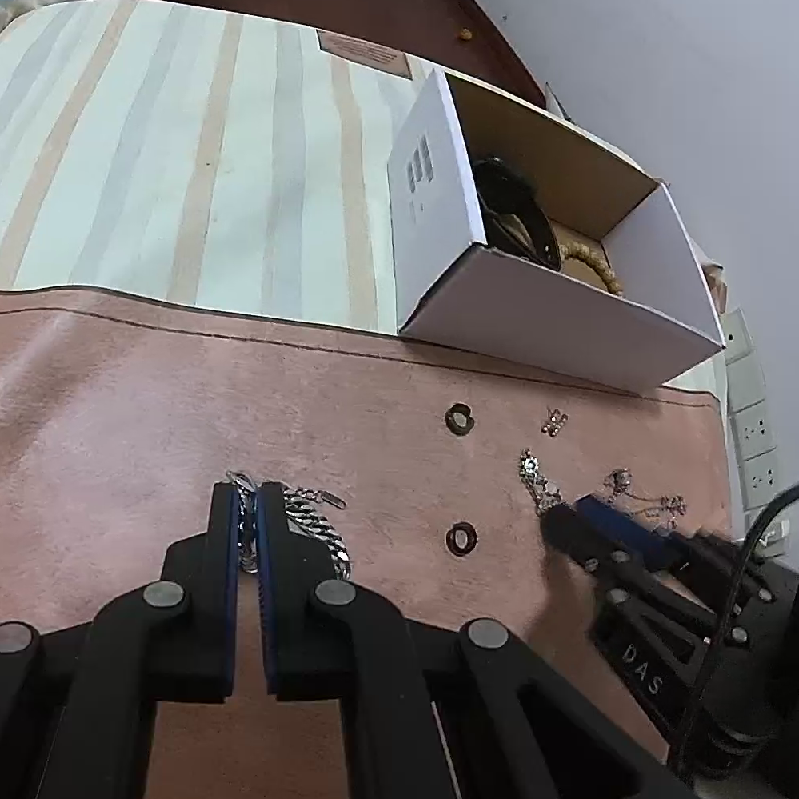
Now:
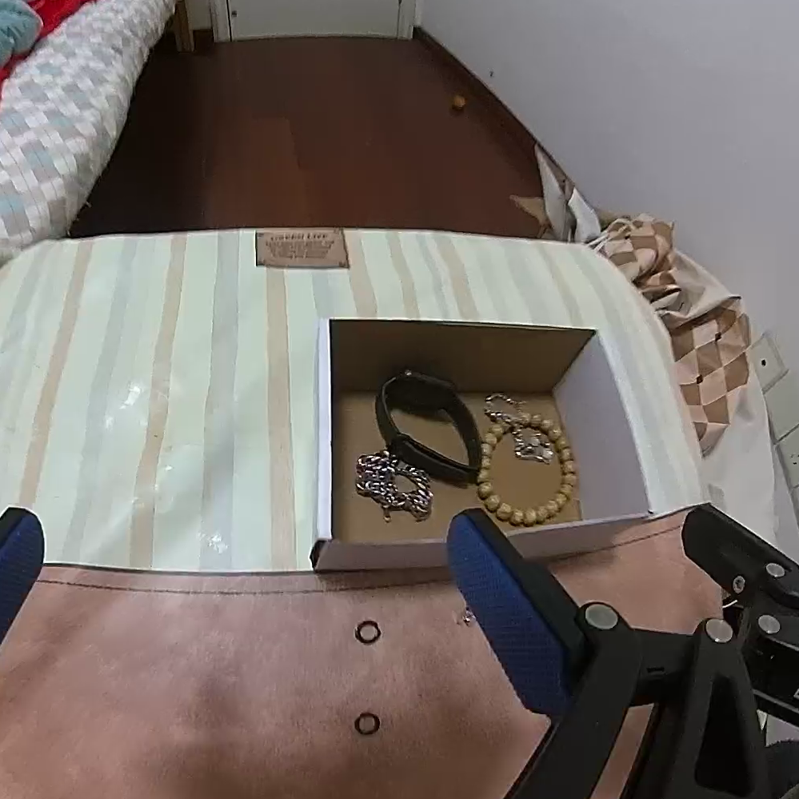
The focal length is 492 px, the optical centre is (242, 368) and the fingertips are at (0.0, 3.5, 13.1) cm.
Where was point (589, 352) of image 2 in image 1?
[651, 203]
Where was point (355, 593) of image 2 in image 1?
[443, 372]
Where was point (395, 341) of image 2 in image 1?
[492, 121]
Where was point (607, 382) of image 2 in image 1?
[671, 228]
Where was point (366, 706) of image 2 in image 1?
[460, 515]
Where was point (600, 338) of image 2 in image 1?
[664, 191]
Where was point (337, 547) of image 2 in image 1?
[485, 263]
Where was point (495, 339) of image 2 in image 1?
[580, 152]
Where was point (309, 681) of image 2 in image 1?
[394, 473]
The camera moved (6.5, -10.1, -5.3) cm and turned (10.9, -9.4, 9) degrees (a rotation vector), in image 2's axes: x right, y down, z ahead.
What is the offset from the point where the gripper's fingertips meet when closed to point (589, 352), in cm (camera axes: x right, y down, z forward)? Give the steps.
In image 1: (651, 203)
Lens distortion: too large to triangulate
Depth by eye ≈ 25.0 cm
Right of the camera ≈ 21.6 cm
Down from the camera ≈ -1.0 cm
Offset = (right, down, depth) − fingertips = (21.6, -1.0, 25.0) − (0.0, 3.5, 13.1) = (21.6, -4.5, 11.9) cm
Would the fingertips close on that exact spot? no
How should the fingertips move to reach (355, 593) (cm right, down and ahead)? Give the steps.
In image 1: (443, 372)
Lens distortion: large, but it has little effect on this depth
Corrected for the turn = (443, 372) rotated by (-10.9, 9.4, -9) degrees = (554, 429)
Shift in x = 554 − 355 = 199 px
Pixels from centre = 554 − 242 = 312 px
Depth = (focal length × move right − pixels from centre × move ahead) / shift = (492 × 6.5 − 312 × (-5.3)) / 199 = (3198 − (-1653.6)) / 199 = 4851.6 / 199 = 24.4 cm
Right of the camera ≈ 6.2 cm
Down from the camera ≈ 12.4 cm
Offset = (right, down, depth) − fingertips = (6.2, 12.4, 24.4) − (0.0, 3.5, 13.1) = (6.2, 8.9, 11.3) cm
Would the fingertips close on that exact spot? no
